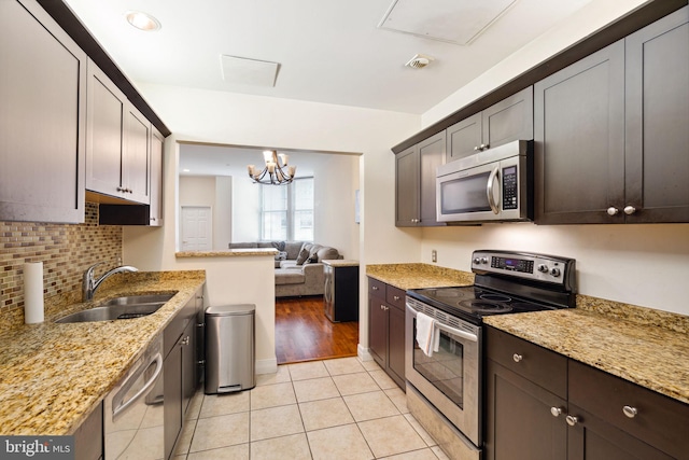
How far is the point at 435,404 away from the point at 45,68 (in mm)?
2467

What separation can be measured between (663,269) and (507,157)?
34.3 inches

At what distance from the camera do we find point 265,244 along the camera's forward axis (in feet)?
26.3

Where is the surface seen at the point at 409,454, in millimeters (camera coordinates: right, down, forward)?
(391, 1344, 1906)

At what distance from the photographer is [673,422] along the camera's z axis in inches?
35.4

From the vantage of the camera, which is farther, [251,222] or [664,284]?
[251,222]

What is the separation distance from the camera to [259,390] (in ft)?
8.74

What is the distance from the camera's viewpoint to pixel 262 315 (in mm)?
2996

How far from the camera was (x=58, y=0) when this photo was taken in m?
1.10

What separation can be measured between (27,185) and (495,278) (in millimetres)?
2505

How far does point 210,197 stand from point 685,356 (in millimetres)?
9157

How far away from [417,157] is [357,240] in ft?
8.02

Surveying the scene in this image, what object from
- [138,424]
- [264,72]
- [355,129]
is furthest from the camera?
[355,129]

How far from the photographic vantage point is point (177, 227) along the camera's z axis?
2.84 m

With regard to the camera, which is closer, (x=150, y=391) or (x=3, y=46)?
(x=3, y=46)

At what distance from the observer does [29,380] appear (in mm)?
944

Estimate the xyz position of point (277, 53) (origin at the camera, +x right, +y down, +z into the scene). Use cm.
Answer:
(-47, -123, 222)

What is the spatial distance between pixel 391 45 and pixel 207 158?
5.37 m

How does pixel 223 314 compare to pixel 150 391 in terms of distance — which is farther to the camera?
pixel 223 314

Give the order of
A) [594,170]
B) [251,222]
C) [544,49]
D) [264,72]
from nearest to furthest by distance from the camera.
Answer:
1. [594,170]
2. [544,49]
3. [264,72]
4. [251,222]

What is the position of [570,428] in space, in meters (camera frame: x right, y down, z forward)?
(0.84, 0.74, 1.18)

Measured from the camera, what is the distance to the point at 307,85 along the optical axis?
8.91 ft

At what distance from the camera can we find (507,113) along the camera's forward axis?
1943mm
